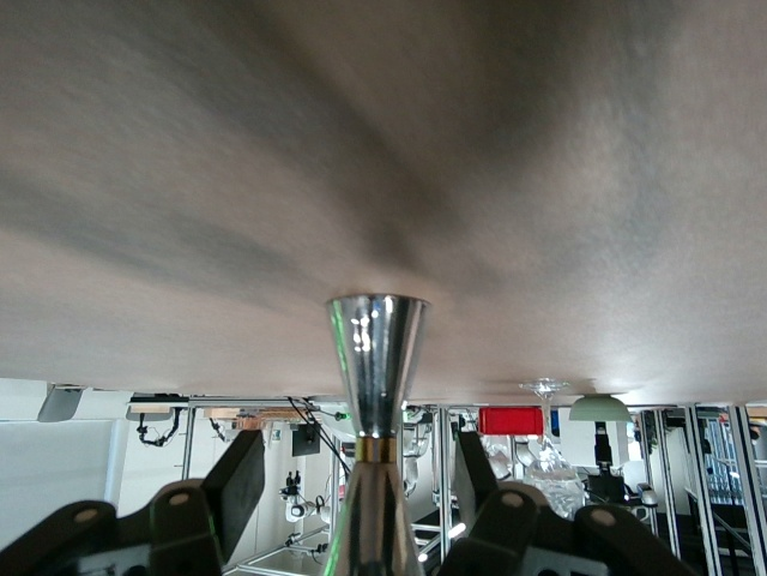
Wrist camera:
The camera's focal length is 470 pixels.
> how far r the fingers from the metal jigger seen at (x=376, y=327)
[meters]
0.052 meters
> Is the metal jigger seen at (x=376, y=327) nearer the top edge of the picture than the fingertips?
yes
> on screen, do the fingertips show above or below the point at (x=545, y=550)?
above
